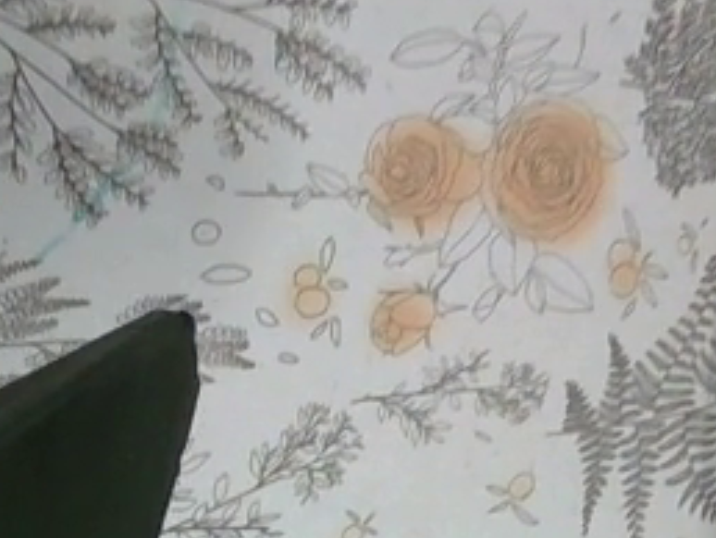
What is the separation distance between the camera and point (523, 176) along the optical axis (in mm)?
291

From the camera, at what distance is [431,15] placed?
270mm

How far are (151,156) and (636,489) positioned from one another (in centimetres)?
18.0

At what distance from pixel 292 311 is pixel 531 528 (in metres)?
0.102

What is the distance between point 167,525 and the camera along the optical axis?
10.55 inches

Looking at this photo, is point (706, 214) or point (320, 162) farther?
point (706, 214)

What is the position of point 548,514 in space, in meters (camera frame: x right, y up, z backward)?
(0.056, -0.072, -0.316)

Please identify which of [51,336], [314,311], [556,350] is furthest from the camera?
[556,350]

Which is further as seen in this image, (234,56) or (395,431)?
(395,431)

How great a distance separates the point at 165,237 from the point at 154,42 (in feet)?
0.142

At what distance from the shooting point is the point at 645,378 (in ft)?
1.055

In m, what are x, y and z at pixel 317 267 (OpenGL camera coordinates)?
(-0.009, 0.001, -0.271)

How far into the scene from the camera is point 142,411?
137 mm

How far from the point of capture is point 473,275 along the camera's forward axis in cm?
29.0

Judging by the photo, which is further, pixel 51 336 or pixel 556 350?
pixel 556 350

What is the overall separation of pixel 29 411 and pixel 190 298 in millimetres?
149

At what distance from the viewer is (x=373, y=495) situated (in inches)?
11.40

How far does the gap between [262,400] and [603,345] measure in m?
0.103

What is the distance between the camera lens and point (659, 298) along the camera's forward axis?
31.8 centimetres

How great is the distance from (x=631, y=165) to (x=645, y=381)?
0.067 meters

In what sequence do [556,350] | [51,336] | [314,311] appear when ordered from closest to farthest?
1. [51,336]
2. [314,311]
3. [556,350]

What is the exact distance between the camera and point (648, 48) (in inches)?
11.79

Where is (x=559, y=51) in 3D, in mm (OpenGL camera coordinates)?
(55, 59, -288)
